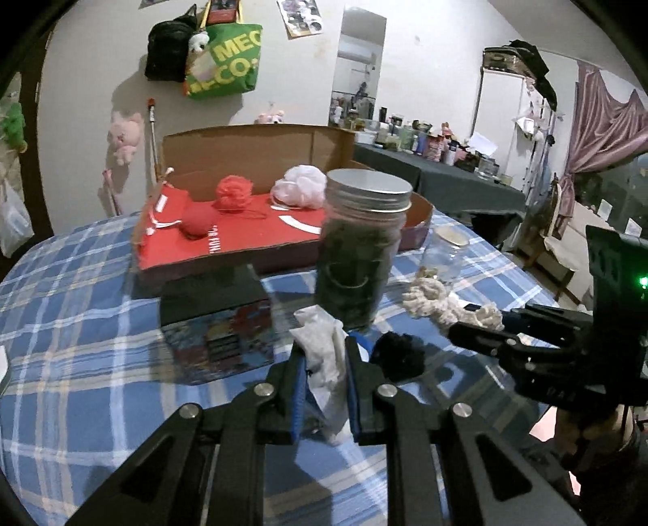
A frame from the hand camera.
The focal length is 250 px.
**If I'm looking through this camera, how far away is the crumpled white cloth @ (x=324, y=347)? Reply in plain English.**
11.2 centimetres.

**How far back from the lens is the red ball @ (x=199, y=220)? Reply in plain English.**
The red ball @ (x=199, y=220) sits about 29.1 centimetres away.

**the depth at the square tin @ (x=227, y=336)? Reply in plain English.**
14.0 centimetres.

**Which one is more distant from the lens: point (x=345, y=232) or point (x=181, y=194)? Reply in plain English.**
Point (x=181, y=194), I'd say.

